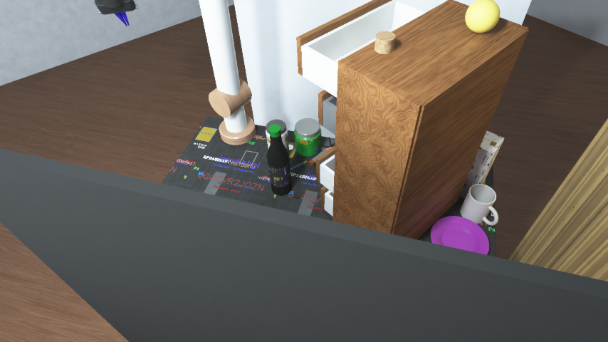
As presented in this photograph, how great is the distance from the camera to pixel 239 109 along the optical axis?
119.9cm

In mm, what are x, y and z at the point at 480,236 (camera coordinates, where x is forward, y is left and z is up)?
(993, -450, -168)

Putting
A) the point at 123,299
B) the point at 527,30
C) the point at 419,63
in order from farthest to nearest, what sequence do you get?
the point at 123,299 > the point at 527,30 > the point at 419,63

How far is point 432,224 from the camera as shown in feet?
3.403

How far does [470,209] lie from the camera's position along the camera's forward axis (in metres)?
1.009

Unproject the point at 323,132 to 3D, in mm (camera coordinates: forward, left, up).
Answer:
(1771, -89, 172)

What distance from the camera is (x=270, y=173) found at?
1065 mm

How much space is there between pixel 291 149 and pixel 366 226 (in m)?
0.442

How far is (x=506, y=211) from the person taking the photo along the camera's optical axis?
2.002m

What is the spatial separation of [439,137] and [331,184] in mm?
331

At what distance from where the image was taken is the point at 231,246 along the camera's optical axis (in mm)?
523

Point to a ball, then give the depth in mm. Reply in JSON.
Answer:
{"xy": [482, 15], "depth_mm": 669}

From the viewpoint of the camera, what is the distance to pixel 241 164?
1210 millimetres

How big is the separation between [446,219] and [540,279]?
65.4 centimetres

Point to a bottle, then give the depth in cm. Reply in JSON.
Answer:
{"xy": [278, 163], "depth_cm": 102.1}

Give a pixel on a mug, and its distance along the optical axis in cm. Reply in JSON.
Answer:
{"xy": [479, 209], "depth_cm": 99.0}

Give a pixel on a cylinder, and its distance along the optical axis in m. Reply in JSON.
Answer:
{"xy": [384, 42], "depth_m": 0.657}

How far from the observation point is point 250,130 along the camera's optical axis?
126.1 cm

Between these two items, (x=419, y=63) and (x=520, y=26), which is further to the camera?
(x=520, y=26)

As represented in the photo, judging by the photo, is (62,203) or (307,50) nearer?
(62,203)

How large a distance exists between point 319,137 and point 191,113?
1671mm
